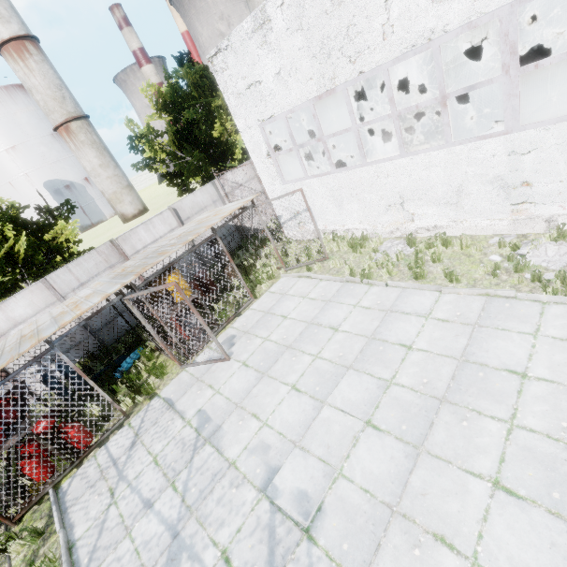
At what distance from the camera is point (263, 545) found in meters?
4.64

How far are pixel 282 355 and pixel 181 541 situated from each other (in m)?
4.22

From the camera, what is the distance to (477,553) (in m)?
3.64

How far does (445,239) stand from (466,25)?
16.4ft

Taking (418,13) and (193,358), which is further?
(193,358)

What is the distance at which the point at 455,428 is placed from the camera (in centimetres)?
489

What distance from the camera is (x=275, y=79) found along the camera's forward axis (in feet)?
33.0

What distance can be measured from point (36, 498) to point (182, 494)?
14.1 ft

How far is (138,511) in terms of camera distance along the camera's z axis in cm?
602

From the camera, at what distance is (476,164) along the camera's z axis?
786 centimetres

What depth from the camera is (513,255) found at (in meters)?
7.32

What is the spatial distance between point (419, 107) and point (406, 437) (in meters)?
8.00

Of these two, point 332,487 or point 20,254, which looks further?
point 20,254

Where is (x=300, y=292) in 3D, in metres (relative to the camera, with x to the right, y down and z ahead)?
(0.61, 0.30, 10.37)

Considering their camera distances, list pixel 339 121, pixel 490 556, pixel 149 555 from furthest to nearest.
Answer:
pixel 339 121 > pixel 149 555 > pixel 490 556

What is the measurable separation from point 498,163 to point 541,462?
6789mm

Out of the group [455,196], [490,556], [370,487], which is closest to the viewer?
[490,556]

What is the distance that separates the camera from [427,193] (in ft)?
30.0

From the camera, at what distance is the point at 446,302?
23.7 ft

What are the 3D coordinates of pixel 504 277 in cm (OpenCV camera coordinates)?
(531, -15, 713)

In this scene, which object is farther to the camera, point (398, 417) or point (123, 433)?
point (123, 433)

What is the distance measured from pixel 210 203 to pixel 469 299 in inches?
509

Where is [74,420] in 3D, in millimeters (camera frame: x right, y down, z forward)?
(-6437, 4221, 9280)
